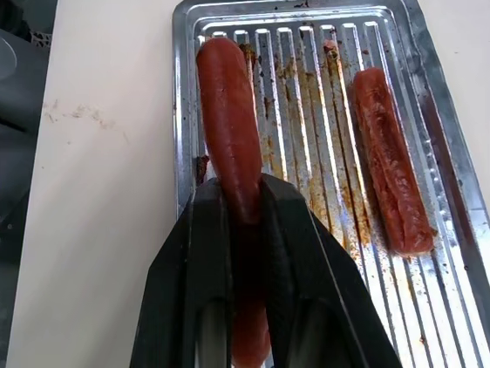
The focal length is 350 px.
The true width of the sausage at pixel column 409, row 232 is 18mm.
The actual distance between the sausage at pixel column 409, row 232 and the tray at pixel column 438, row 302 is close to 35mm.
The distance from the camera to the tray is 155mm.
